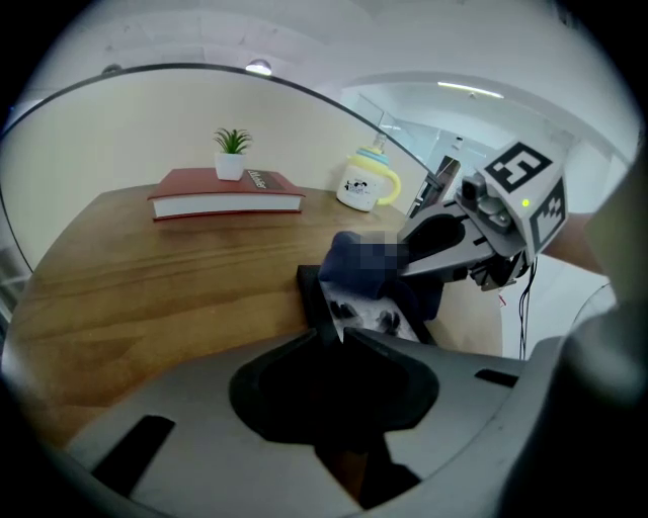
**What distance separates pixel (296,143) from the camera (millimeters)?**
340 mm

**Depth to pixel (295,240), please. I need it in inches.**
8.2 in

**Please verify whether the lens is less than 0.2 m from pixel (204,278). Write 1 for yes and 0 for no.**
1

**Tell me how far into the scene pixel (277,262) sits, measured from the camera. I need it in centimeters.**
16.5 cm

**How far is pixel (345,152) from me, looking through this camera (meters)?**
0.430 m

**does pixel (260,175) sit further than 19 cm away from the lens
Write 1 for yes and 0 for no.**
1

